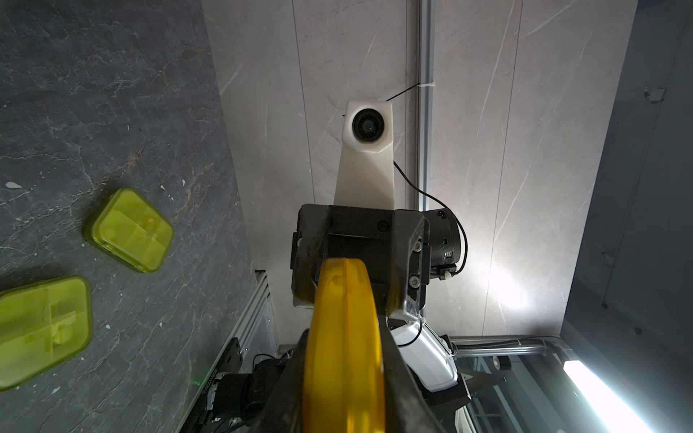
Estimate depth: the spot at pixel column 527, row 76. (Unit: cm)
Approximately 57.0 cm.
how far between the spot at pixel column 527, row 76 and the spot at pixel column 412, row 106
(Unit: cm)
About 27.4 cm apart.
Which sits closer to the camera, the spot at pixel column 375, row 345 or the spot at pixel column 451, row 265, in this frame?
the spot at pixel column 375, row 345
Depth to the spot at pixel column 219, row 164, please. (Unit: cm)
52.5 cm, roughly.
Are the camera and the spot at pixel column 628, row 23 separated by more than 120 cm?
No
How far away does the spot at pixel column 323, row 88 sit from the point where this was shot, in cm?
The spot at pixel column 323, row 88 sits about 59.2 cm away.
Give the depth of the spot at pixel column 412, row 106 relative to the camera. (Unit: cm)
The depth is 59.4 cm.
Length of the straight line joining the spot at pixel column 219, row 164 and the spot at pixel column 375, row 345, in cm?
My estimate is 54.8 cm.
